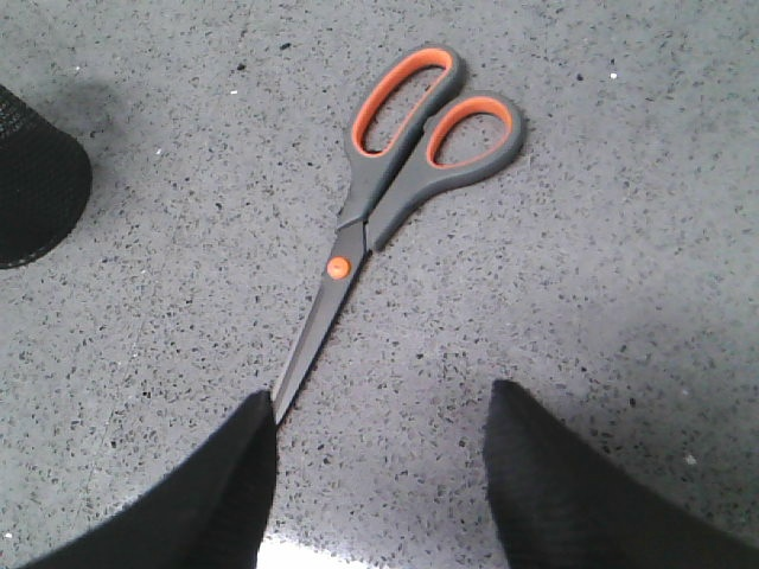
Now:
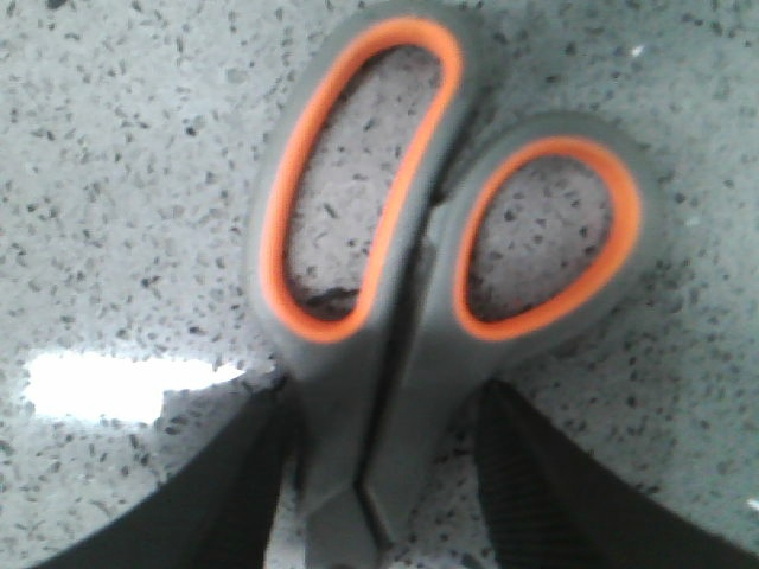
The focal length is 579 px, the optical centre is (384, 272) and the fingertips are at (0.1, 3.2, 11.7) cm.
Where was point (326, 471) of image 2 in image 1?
[352, 208]
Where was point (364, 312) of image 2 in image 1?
[389, 148]
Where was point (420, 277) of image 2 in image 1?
[416, 142]
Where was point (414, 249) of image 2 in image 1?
[416, 132]
